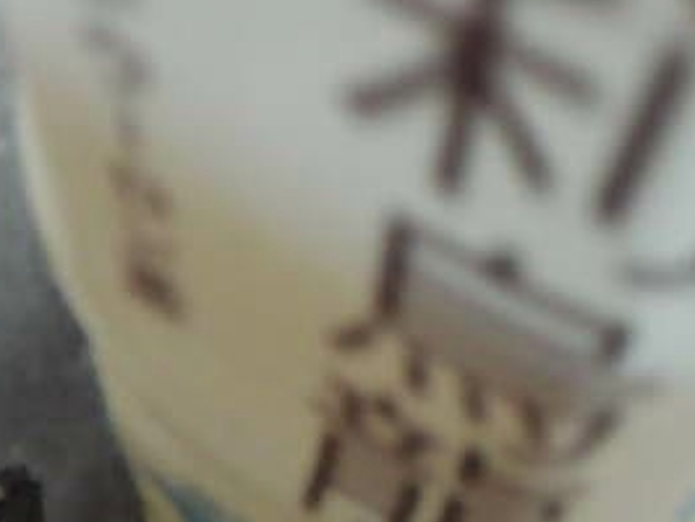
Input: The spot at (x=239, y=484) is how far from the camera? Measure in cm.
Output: Its depth is about 7.2 cm.
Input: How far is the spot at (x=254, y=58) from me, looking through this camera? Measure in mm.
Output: It's 52 mm away.
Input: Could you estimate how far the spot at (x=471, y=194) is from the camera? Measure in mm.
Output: That's 51 mm.
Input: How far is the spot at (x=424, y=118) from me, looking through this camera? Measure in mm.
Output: The depth is 51 mm.
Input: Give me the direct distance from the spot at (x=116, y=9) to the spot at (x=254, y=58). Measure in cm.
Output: Best guess: 0.7 cm.
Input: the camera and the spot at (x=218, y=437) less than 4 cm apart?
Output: no
